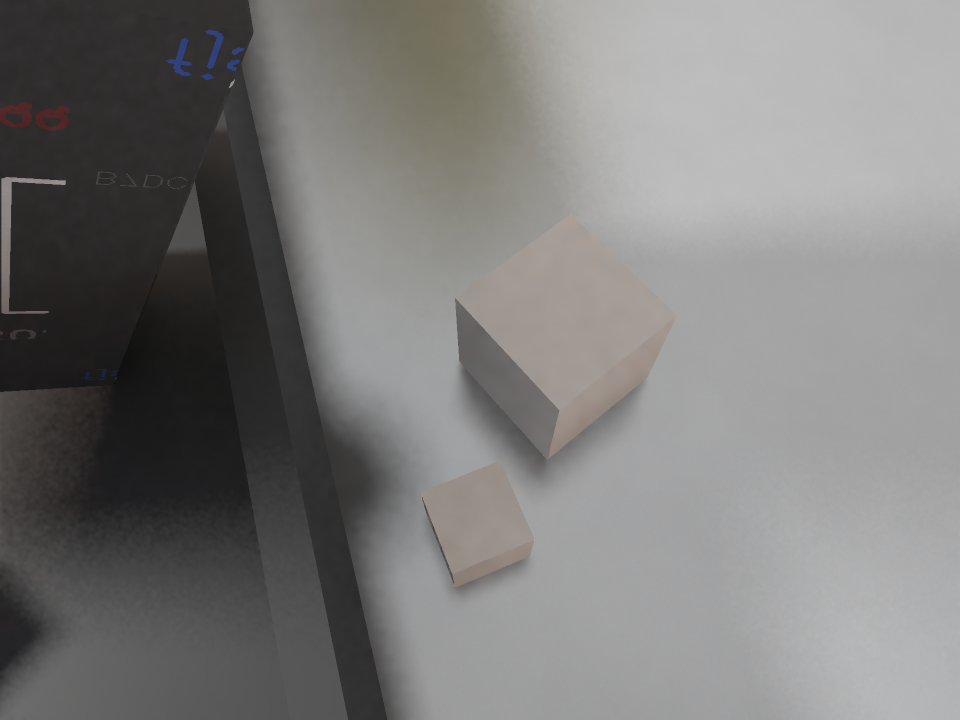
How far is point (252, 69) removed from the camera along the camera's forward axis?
0.340 meters

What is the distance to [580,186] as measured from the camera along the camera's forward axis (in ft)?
1.031

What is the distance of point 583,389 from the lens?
0.748 feet

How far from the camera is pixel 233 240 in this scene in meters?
0.216

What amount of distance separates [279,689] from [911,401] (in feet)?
0.751

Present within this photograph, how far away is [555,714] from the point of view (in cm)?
23.6

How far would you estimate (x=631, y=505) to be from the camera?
26.2 cm

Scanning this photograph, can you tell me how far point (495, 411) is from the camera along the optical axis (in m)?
0.276

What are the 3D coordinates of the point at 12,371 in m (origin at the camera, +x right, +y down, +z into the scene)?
(-0.143, 0.004, 0.244)

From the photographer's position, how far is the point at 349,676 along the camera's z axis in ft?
0.607

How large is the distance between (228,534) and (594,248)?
0.484 feet

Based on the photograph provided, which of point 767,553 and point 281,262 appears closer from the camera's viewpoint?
point 767,553

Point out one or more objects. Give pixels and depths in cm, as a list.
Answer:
- cube (560,334): 23.5 cm

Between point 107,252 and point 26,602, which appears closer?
point 107,252

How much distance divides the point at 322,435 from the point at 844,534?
0.570ft

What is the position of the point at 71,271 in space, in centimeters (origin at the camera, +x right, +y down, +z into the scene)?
(-9.7, -2.1, 18.8)

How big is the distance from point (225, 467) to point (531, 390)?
107mm
